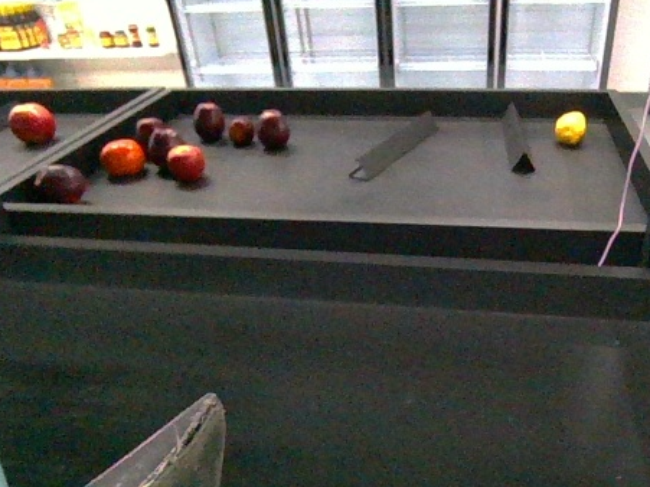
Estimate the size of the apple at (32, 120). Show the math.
Physical span ≈ 10.3 cm
Endpoints: (32, 103), (32, 144)
Span in pixels = 144 − 103 = 41 px
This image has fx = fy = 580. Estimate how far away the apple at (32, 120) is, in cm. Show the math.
Depth = focal length × physical span ÷ span in pixels = 580 × 10.3 ÷ 41 = 145.7 cm
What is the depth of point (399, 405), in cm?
66.5
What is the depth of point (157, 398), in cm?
67.4
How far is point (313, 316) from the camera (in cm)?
80.9
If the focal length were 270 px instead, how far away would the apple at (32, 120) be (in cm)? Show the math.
Depth = focal length × physical span ÷ span in pixels = 270 × 10.3 ÷ 41 = 67.8 cm
